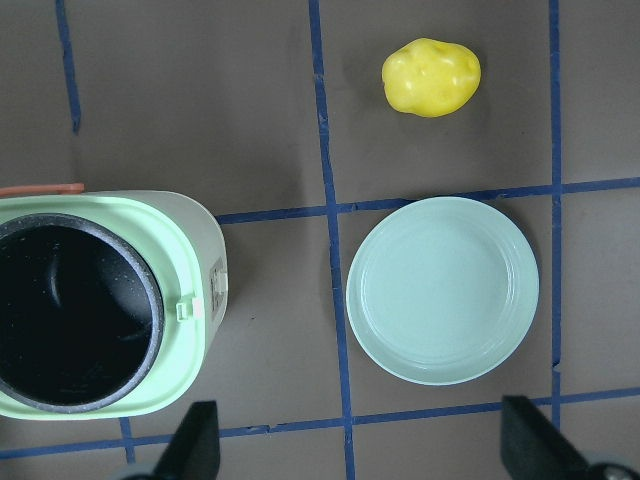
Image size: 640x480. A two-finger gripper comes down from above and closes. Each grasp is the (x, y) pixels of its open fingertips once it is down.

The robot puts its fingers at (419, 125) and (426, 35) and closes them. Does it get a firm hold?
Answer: Yes

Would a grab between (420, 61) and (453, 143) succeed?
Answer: No

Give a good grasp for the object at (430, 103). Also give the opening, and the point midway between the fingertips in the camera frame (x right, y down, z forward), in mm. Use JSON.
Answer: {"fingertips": [[425, 128], [430, 32]], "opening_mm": 89, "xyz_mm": [98, -150, 446]}

